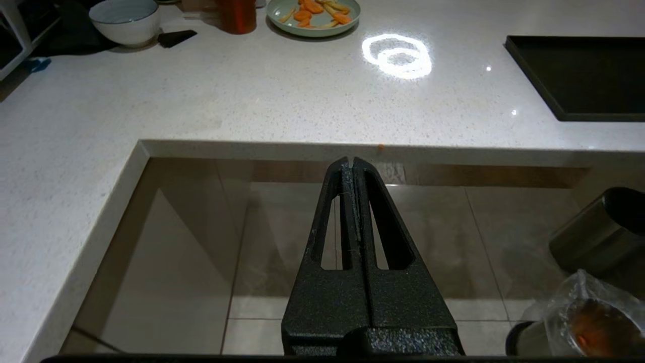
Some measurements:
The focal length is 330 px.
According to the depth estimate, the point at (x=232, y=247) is 109.6 cm from the camera.
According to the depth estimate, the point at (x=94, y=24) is 59.7 cm from the camera.
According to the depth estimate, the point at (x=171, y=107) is 50.4 cm from the camera.
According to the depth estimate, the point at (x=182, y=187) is 65.3 cm from the camera.
